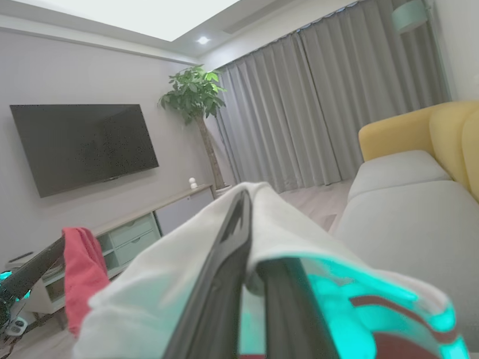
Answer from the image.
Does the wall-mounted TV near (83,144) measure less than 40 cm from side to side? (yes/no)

no

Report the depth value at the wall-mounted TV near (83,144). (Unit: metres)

2.494 m

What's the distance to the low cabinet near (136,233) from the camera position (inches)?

95.3 in

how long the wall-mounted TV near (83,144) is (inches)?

47.0 in

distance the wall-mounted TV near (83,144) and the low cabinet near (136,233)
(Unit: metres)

0.925 m

